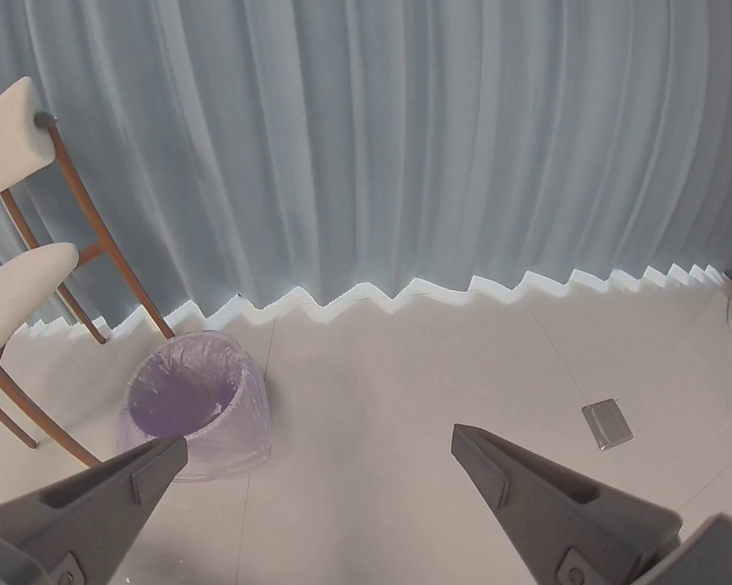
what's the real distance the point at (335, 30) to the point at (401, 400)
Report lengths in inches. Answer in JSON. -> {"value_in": 32.2}
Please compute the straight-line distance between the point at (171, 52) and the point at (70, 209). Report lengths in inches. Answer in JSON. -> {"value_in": 21.2}
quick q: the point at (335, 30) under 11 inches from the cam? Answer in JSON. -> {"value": false}
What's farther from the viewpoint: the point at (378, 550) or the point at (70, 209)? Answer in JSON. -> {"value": "point at (70, 209)"}
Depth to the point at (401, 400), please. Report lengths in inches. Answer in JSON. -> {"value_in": 25.7}
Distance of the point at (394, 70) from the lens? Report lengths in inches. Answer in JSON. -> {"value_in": 19.7}
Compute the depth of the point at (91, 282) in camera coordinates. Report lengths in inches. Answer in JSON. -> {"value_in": 26.3}
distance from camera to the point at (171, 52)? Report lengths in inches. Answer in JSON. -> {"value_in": 16.0}
